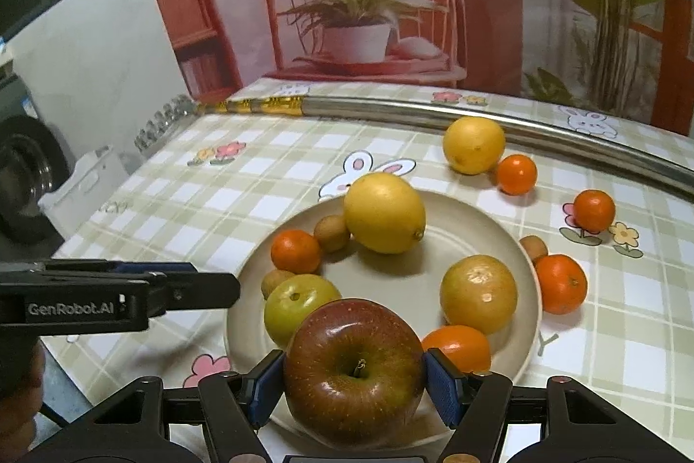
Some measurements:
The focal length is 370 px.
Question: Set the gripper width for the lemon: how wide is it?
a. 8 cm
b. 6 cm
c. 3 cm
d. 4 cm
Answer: b

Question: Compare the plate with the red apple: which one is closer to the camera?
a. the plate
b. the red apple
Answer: b

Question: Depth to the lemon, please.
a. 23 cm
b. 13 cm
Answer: a

